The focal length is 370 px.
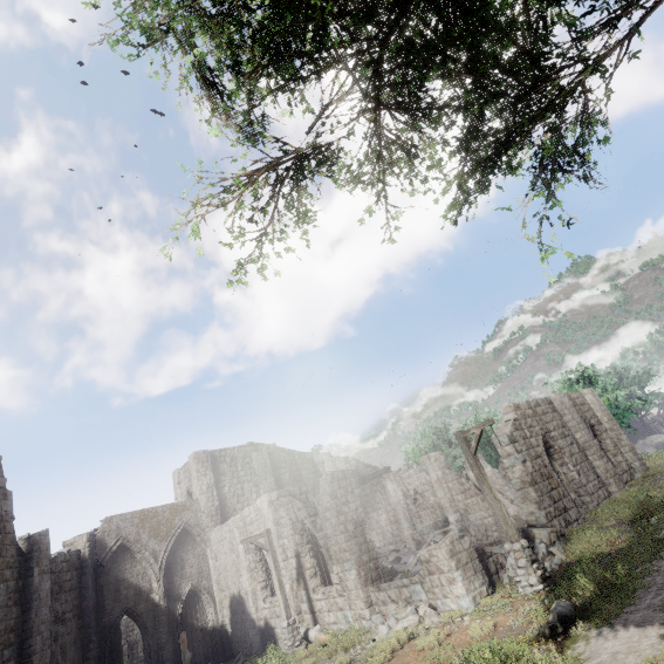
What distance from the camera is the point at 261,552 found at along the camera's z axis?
21152 mm

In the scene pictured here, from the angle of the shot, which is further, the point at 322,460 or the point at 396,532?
the point at 322,460

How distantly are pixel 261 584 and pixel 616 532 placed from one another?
17.4 meters

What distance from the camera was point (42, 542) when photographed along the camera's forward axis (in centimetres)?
1708

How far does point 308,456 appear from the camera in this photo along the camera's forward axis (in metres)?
34.5

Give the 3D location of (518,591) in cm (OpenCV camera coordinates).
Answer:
(543, 767, 1100)

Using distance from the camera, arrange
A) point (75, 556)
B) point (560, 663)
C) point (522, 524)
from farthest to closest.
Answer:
point (522, 524) → point (75, 556) → point (560, 663)

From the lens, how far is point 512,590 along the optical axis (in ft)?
37.5

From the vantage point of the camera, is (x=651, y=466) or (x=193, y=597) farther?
(x=651, y=466)

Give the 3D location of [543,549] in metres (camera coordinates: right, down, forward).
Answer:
(7.41, 7.71, 13.27)

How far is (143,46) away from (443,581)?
46.8 ft

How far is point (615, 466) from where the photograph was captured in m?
23.0

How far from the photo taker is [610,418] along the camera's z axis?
82.4 feet

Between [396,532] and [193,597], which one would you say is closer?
[193,597]

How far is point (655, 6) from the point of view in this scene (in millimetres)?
3016

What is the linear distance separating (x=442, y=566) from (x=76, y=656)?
19573mm

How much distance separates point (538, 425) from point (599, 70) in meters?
20.1

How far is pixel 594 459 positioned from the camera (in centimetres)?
2089

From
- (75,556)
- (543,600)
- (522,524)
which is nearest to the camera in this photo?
(543,600)

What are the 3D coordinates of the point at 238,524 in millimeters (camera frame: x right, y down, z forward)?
(-5901, 12069, 22724)

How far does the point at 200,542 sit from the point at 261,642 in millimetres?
8245

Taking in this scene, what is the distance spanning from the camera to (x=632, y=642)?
6.36m

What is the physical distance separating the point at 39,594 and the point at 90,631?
5060 mm
